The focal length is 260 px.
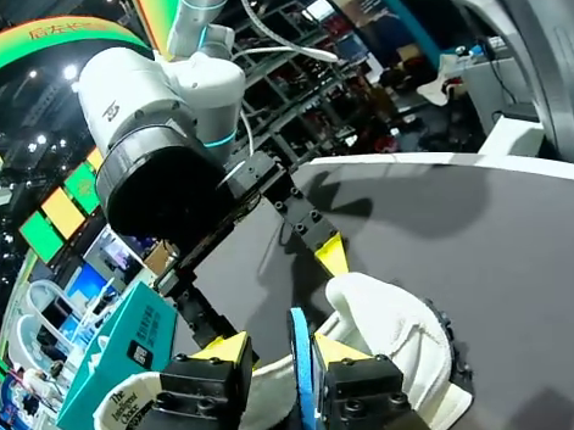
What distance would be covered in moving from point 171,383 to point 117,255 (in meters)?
5.569

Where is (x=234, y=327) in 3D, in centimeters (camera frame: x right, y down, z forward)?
(-8.8, 18.4, 39.3)

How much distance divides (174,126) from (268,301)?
0.300 meters

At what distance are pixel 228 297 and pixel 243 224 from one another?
15.29 inches

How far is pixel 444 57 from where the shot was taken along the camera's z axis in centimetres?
152.3

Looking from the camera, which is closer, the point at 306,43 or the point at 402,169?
the point at 402,169

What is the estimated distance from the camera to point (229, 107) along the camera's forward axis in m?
0.298

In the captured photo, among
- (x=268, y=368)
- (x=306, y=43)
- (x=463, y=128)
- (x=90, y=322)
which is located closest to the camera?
(x=268, y=368)

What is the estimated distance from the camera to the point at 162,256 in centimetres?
293.9

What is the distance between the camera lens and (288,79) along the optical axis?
7.119 feet

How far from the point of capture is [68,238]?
12.677 ft

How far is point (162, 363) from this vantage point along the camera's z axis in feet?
1.355

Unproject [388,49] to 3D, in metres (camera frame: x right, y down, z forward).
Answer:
(1.603, -2.743, 3.333)

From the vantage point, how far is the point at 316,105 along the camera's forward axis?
2.284 meters

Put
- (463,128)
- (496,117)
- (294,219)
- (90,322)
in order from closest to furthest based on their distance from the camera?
1. (294,219)
2. (496,117)
3. (463,128)
4. (90,322)

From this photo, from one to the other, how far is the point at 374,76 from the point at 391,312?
4657 mm

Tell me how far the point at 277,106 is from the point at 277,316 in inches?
86.72

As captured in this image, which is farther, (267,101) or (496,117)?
(267,101)

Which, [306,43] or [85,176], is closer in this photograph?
[306,43]

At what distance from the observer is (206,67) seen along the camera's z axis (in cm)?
27.6

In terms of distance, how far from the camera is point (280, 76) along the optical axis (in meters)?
2.152

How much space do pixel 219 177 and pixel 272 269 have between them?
0.319 meters

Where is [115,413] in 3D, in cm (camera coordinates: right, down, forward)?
(-8.5, 9.2, 7.5)
